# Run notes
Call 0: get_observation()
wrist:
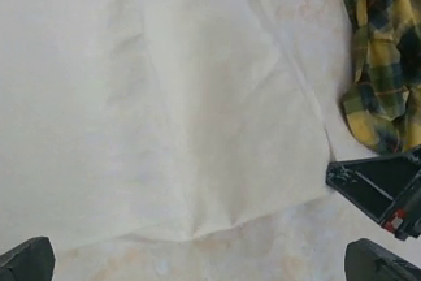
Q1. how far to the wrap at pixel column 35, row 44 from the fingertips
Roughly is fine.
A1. 24 cm

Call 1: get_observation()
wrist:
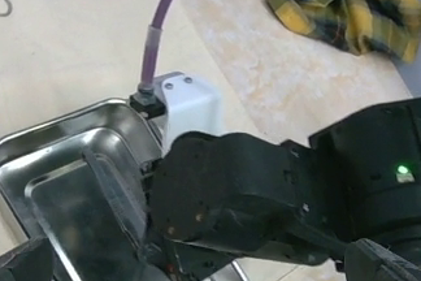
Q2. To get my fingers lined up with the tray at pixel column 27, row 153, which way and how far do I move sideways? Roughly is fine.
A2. 16 cm to the left

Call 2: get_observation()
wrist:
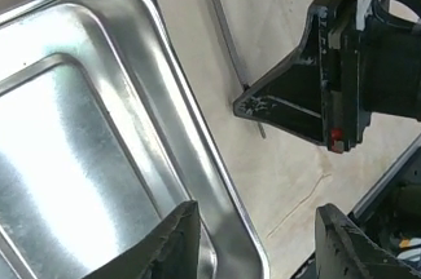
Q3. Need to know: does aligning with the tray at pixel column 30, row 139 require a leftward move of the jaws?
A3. Yep

